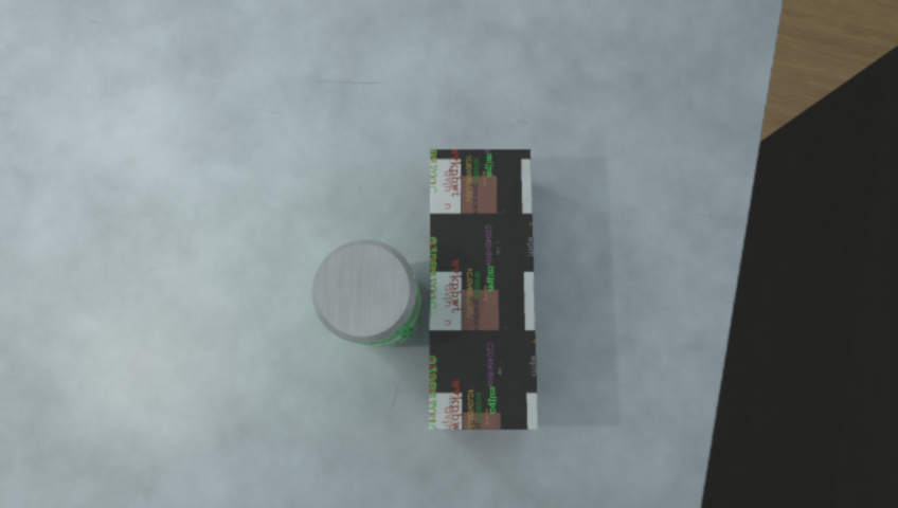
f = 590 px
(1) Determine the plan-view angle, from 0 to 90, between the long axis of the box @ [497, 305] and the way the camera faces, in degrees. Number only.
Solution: 1
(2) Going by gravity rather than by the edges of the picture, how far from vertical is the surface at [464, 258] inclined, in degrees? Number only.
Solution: 90
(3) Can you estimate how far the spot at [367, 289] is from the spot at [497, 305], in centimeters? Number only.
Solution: 10
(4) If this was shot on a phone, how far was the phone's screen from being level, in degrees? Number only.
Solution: 10
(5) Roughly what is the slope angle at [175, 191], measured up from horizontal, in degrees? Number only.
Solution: 0
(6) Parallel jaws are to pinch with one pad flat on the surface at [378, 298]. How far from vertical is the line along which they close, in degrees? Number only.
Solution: 0
